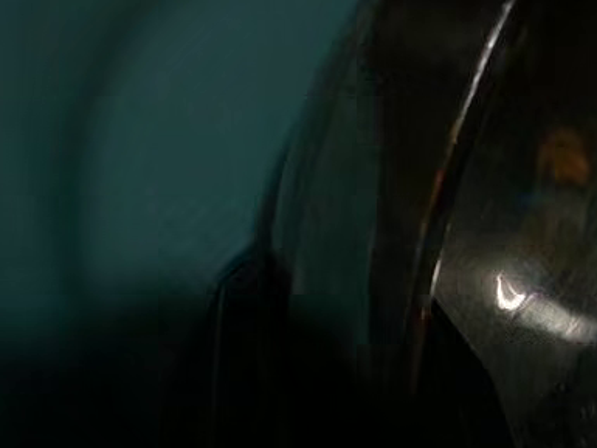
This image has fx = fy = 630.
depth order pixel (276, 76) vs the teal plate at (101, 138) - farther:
Pixel (276, 76)
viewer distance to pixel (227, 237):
12.6 centimeters
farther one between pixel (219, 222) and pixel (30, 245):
Pixel (219, 222)
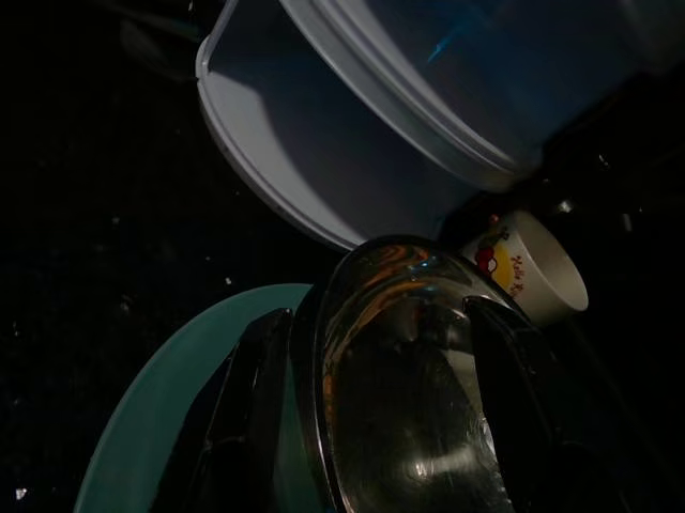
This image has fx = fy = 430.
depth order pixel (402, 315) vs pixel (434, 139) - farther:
Pixel (434, 139)
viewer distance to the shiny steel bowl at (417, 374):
17.3 centimeters
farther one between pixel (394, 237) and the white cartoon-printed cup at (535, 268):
The white cartoon-printed cup at (535, 268)
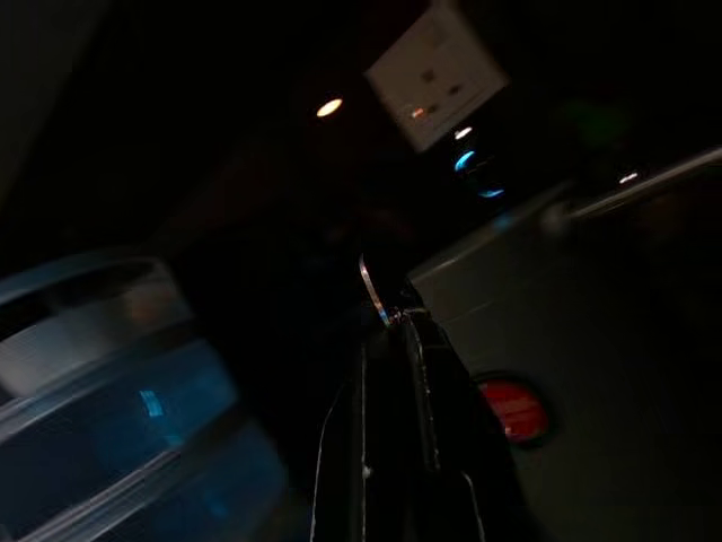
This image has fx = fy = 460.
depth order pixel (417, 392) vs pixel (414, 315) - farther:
Pixel (414, 315)
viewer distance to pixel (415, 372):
8.1 centimeters
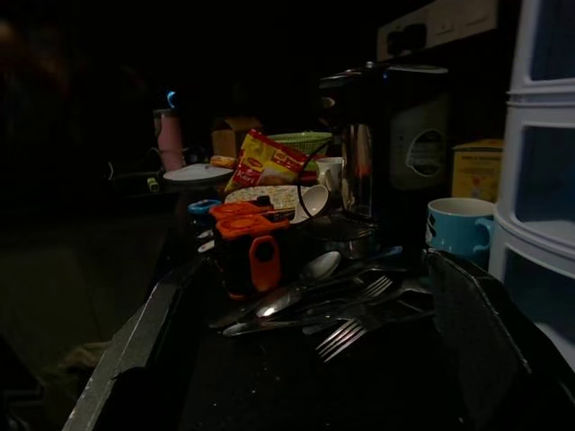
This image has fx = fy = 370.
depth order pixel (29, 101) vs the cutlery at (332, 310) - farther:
Pixel (29, 101)
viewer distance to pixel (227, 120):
117.0 centimeters
